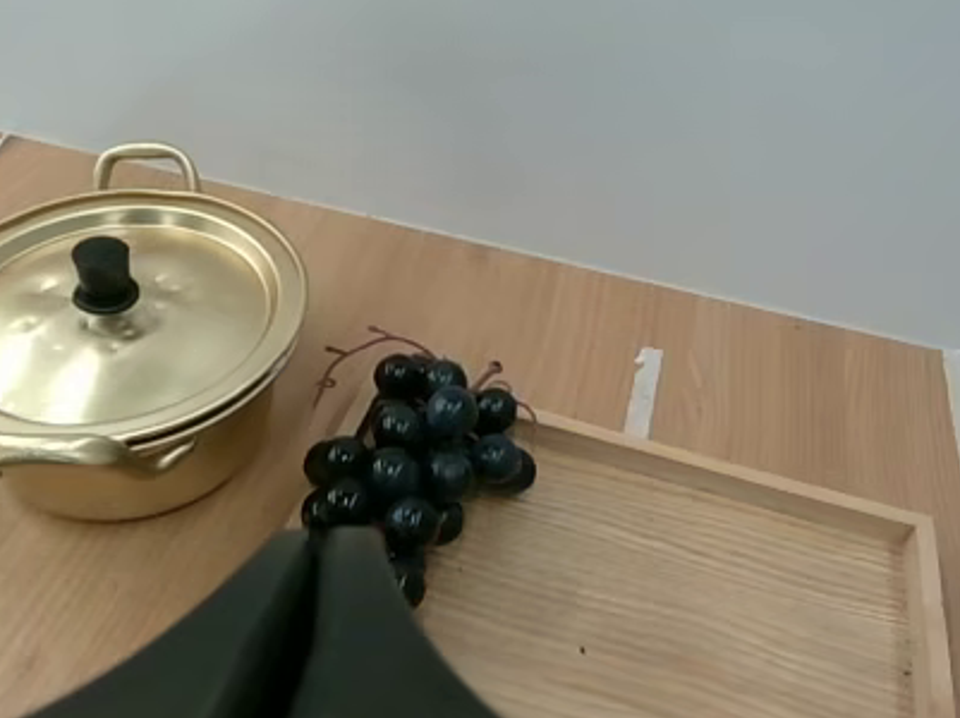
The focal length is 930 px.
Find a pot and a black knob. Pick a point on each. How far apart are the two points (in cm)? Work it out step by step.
Pot: at (101, 341), depth ≈ 38.3 cm
Black knob: at (106, 288), depth ≈ 39.0 cm
Gap in the image plane ≈ 2.2 cm
Depth gap = 39.0 - 38.3 = 0.7 cm
Straight-line distance = √(gap in the image plane² + depth gap²) = √(2.2² + 0.7²) = 2.3 cm
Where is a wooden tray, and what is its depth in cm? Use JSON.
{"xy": [714, 633], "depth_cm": 37.1}
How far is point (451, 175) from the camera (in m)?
0.554
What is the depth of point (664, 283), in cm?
55.5
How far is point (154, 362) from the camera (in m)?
0.378
